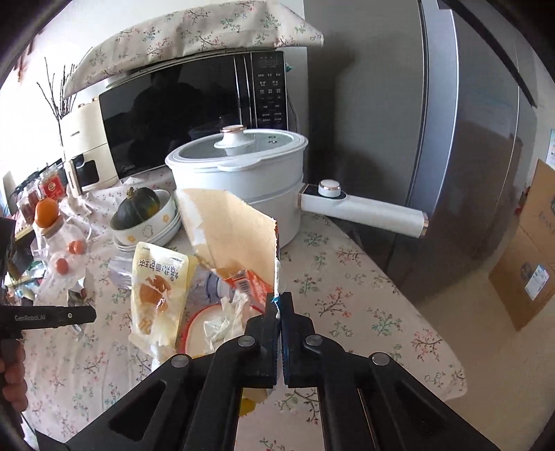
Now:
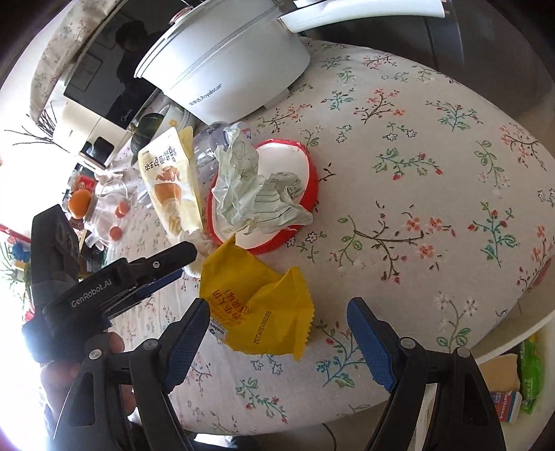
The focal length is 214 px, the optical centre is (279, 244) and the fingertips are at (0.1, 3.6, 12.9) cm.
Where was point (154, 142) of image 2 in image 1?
[159, 250]
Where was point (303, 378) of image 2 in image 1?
out of view
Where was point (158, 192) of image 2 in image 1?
[143, 292]
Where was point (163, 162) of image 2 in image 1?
[159, 271]
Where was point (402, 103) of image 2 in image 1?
[351, 305]
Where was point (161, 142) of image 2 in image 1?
[166, 255]
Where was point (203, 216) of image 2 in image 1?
[178, 336]
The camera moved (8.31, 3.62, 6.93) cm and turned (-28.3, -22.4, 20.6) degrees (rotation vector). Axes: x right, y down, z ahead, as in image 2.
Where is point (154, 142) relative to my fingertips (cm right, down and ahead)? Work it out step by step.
In image 1: (159, 250)
Lens distortion: too large to triangulate
Depth by eye ≈ 20.4 cm
Right of the camera ≈ -14.9 cm
Down from the camera ≈ -12.1 cm
Offset = (right, down, depth) - fingertips = (-14.9, -12.1, 20.4) - (0.1, 3.6, 12.9) = (-15.0, -15.7, 7.5) cm
Is that point where the fingertips would close? no
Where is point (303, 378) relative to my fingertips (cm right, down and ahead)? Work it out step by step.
In image 1: out of view, so can't triangulate
Depth by eye ≈ 12.7 cm
Right of the camera ≈ 1.7 cm
Down from the camera ≈ 9.4 cm
Offset = (right, down, depth) - fingertips = (1.7, 9.4, 12.7) - (0.1, 3.6, 12.9) = (1.6, 5.8, -0.2) cm
Is that point where the fingertips would close? no
